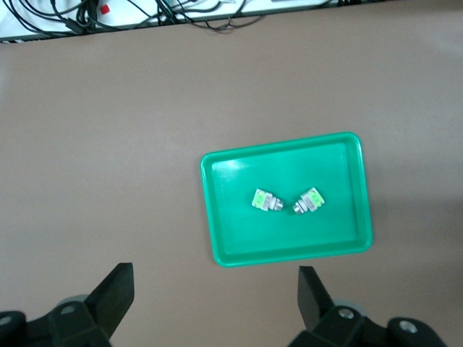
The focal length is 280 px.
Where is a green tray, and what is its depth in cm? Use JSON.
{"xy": [249, 235], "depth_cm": 62.7}
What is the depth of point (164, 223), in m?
0.643
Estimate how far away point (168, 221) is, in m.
0.642
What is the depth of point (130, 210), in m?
0.648
